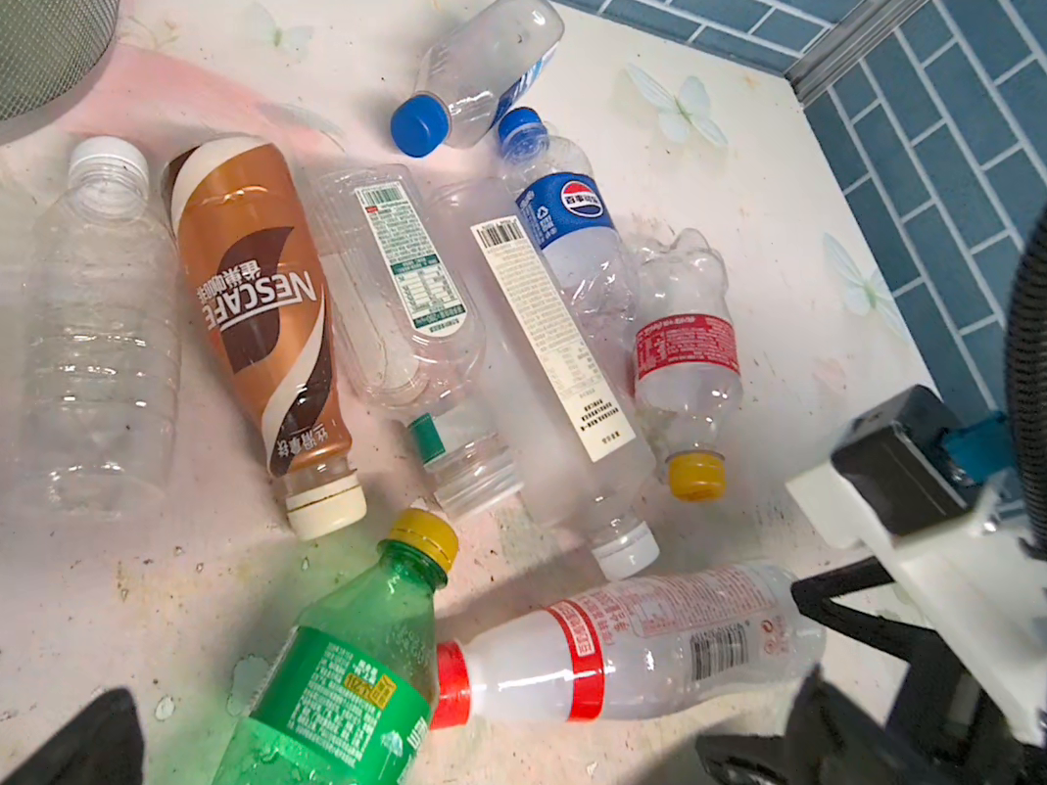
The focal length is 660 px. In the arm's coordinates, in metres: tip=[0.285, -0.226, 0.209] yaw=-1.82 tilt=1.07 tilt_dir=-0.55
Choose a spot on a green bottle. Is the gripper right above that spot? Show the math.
Green bottle: pixel (330, 707)
Going straight down, the gripper lands at: (202, 735)
Gap right in the image: about 0.028 m
Gap up in the image: about 0.006 m
Image right, in the arm's axes = (cos(yaw), sin(yaw)) = (cos(-1.82), sin(-1.82)) = (-0.247, -0.969)
Image up, in the arm's axes = (-sin(yaw), cos(yaw)) = (0.969, -0.247)
Move = gap right * image right + gap up * image up = 0.028 * (-0.247, -0.969) + 0.006 * (0.969, -0.247) = (-0.001, -0.029) m
Goal = tip + move = (0.285, -0.226) + (-0.001, -0.029) = (0.284, -0.255) m
Distance to move = sqrt((-0.001)^2 + (-0.029)^2) = 0.029 m
Lined up (within 0.02 m)? 0.029 >= 0.02, so no
